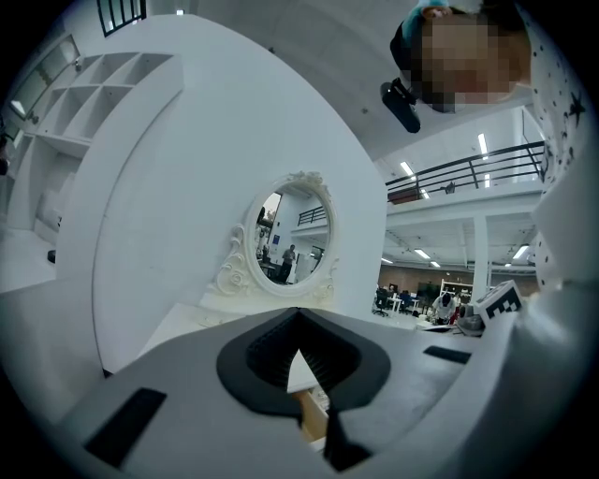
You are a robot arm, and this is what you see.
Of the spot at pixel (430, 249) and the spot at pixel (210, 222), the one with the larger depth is the spot at pixel (430, 249).
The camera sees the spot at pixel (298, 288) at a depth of 72.7 cm.
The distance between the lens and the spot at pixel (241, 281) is 58.4 cm.
